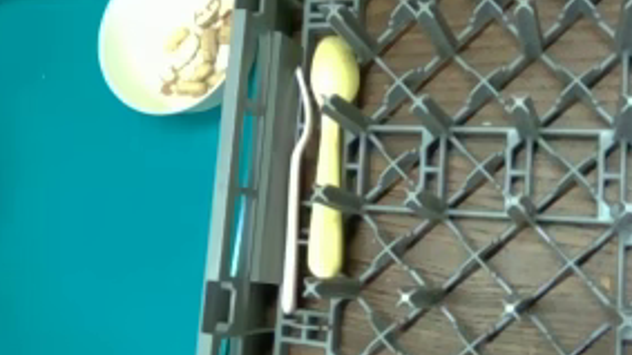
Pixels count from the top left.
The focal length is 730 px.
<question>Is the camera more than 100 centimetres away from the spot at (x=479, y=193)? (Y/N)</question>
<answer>N</answer>
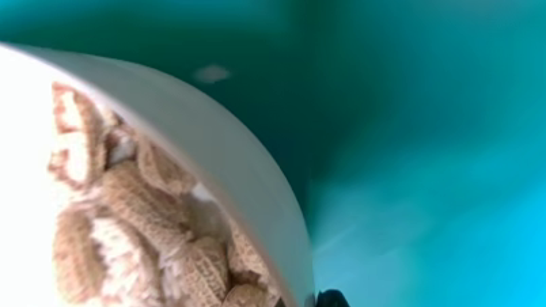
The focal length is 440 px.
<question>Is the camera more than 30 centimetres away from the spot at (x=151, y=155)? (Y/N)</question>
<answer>N</answer>
